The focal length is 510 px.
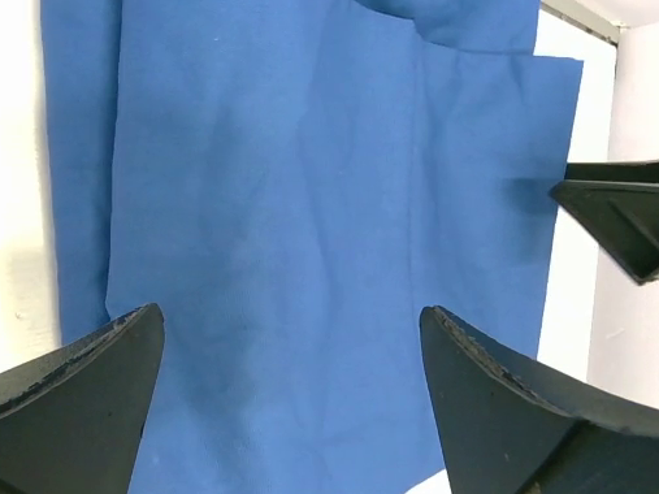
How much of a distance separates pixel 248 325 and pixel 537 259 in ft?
0.905

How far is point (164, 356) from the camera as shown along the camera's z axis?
0.221 m

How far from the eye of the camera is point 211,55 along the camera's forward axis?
0.204 metres

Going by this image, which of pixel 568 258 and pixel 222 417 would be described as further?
pixel 568 258

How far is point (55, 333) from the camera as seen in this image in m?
0.238

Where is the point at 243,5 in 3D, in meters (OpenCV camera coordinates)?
(-0.035, -0.098, 0.208)

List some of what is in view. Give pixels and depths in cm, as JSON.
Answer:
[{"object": "wrap", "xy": [289, 225], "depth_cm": 23.2}]

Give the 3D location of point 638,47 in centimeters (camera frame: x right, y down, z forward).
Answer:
(44.3, -28.6, 74.6)

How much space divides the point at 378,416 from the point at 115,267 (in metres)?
0.164

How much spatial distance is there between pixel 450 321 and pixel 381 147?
187mm

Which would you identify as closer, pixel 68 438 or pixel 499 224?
pixel 68 438

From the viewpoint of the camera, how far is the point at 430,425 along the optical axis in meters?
0.327

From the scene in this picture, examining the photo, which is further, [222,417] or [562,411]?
[222,417]

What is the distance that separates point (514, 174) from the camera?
0.388 meters

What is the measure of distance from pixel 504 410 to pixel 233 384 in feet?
0.552

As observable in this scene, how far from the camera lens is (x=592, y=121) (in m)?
0.670

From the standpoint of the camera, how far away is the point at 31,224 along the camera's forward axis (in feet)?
0.743

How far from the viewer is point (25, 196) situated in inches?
8.79
